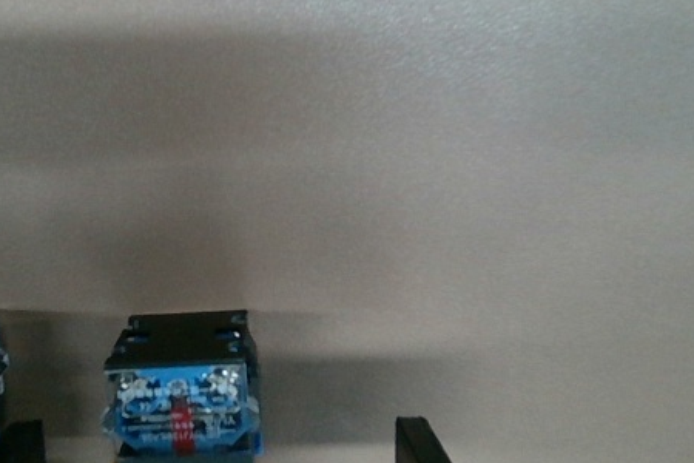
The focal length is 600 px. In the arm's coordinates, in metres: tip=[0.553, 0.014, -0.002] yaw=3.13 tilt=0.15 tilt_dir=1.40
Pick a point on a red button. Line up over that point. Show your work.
Red button: at (181, 411)
Spot straight below the gripper: (220, 429)
Gap right in the picture ≈ -0.007 m
Gap up in the picture ≈ 0.018 m
Picture right, in the arm's axes = (cos(yaw), sin(yaw)) = (cos(3.13), sin(3.13)) = (-1.000, 0.012)
Picture up, in the arm's axes = (-sin(yaw), cos(yaw)) = (-0.012, -1.000)
Move = gap right × picture right + gap up × picture up = -0.007 × (-1.000, 0.012) + 0.018 × (-0.012, -1.000) = (0.007, -0.018) m
New position = tip + move = (0.553, 0.014) + (0.007, -0.018) = (0.560, -0.004) m
Length of the move = √(0.007² + (-0.018)²) = 0.019 m
Lined up already (within 0.02 m)? 0.019 < 0.02, so yes
